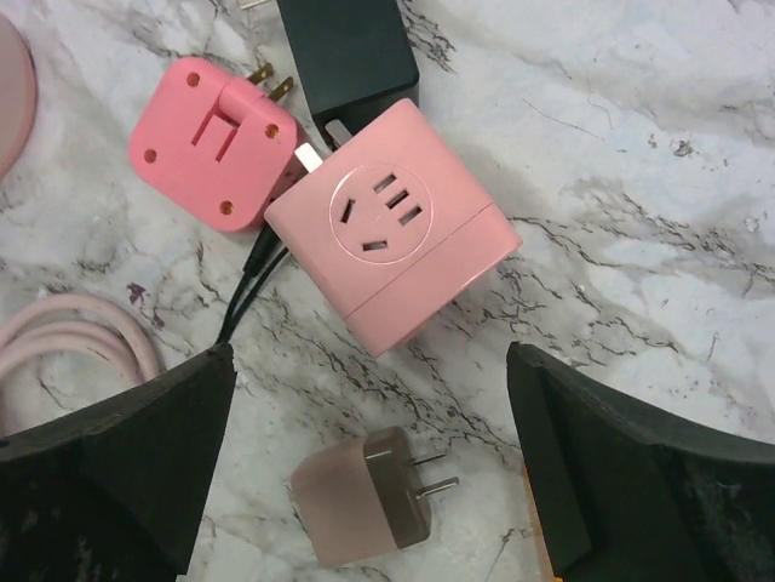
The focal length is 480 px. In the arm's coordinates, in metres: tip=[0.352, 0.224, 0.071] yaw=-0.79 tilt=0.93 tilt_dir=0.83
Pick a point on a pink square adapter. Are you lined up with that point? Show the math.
Pink square adapter: at (391, 224)
Going straight down, the gripper lands at: (372, 356)
Error right in the image ≈ 0.007 m
Error up in the image ≈ 0.040 m
Image right, in the arm's axes = (cos(yaw), sin(yaw)) = (cos(-0.79), sin(-0.79)) = (0.704, -0.710)
Image up, in the arm's axes = (-sin(yaw), cos(yaw)) = (0.710, 0.704)
Move = error right · image right + error up · image up = 0.007 · (0.704, -0.710) + 0.040 · (0.710, 0.704) = (0.033, 0.023) m
Goal = tip + move = (0.352, 0.224) + (0.033, 0.023) = (0.385, 0.247) m
Length of the move = √(0.033² + 0.023²) = 0.040 m
Lined up (within 0.02 m)? 0.040 ≥ 0.02, so no
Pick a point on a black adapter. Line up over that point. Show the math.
Black adapter: at (354, 57)
Going straight down, the gripper lands at: (372, 356)
Error right in the image ≈ -0.009 m
Error up in the image ≈ 0.109 m
Image right, in the arm's axes = (cos(yaw), sin(yaw)) = (cos(-0.79), sin(-0.79)) = (0.704, -0.710)
Image up, in the arm's axes = (-sin(yaw), cos(yaw)) = (0.710, 0.704)
Move = error right · image right + error up · image up = -0.009 · (0.704, -0.710) + 0.109 · (0.710, 0.704) = (0.071, 0.083) m
Goal = tip + move = (0.352, 0.224) + (0.071, 0.083) = (0.423, 0.307) m
Length of the move = √(0.071² + 0.083²) = 0.109 m
Lined up before moving (within 0.02 m)? 0.109 ≥ 0.02, so no
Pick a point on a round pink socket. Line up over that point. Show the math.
Round pink socket: at (19, 85)
Going straight down, the gripper lands at: (372, 356)
Error right in the image ≈ -0.166 m
Error up in the image ≈ 0.119 m
Image right, in the arm's axes = (cos(yaw), sin(yaw)) = (cos(-0.79), sin(-0.79)) = (0.704, -0.710)
Image up, in the arm's axes = (-sin(yaw), cos(yaw)) = (0.710, 0.704)
Move = error right · image right + error up · image up = -0.166 · (0.704, -0.710) + 0.119 · (0.710, 0.704) = (-0.032, 0.202) m
Goal = tip + move = (0.352, 0.224) + (-0.032, 0.202) = (0.320, 0.426) m
Length of the move = √((-0.032)² + 0.202²) = 0.205 m
Lined up before moving (within 0.02 m)? 0.205 ≥ 0.02, so no
